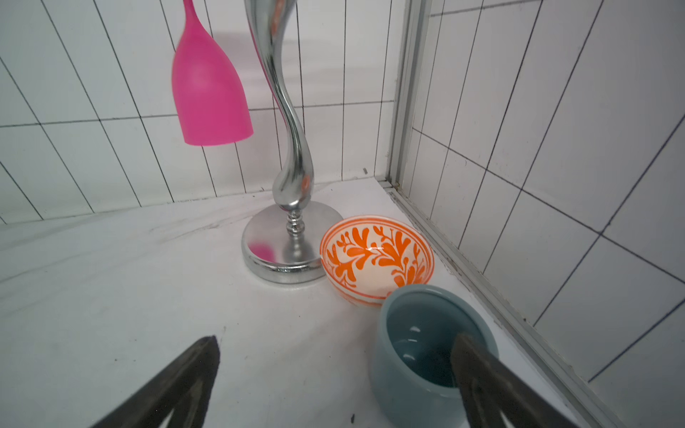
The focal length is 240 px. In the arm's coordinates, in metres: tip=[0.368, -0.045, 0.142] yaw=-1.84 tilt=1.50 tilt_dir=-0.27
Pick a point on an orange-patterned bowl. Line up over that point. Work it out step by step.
Orange-patterned bowl: pixel (376, 256)
Going straight down, the gripper lands: below the image
Error right in the image ≈ 0.051 m
Error up in the image ≈ 0.166 m
Image right, in the arm's axes = (cos(yaw), sin(yaw)) = (cos(-1.84), sin(-1.84)) = (-0.266, -0.964)
Image up, in the arm's axes = (-sin(yaw), cos(yaw)) = (0.964, -0.266)
Move = error right * image right + error up * image up = 0.051 * (-0.266, -0.964) + 0.166 * (0.964, -0.266) = (0.146, -0.093) m
Target = tip + move = (0.368, -0.045) + (0.146, -0.093) = (0.514, -0.138) m
Distance to move = sqrt(0.146^2 + (-0.093)^2) = 0.173 m
Already lined up (within 0.02 m)? 0.173 >= 0.02, so no
